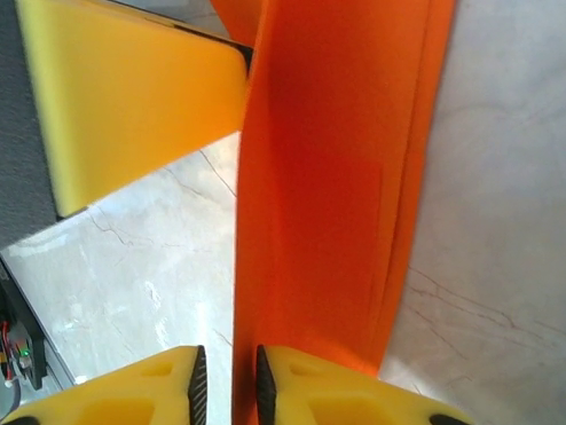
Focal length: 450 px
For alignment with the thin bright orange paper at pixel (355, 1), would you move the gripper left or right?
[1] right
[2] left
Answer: 1
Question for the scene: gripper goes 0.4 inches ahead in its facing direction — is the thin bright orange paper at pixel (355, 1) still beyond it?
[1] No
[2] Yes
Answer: 2
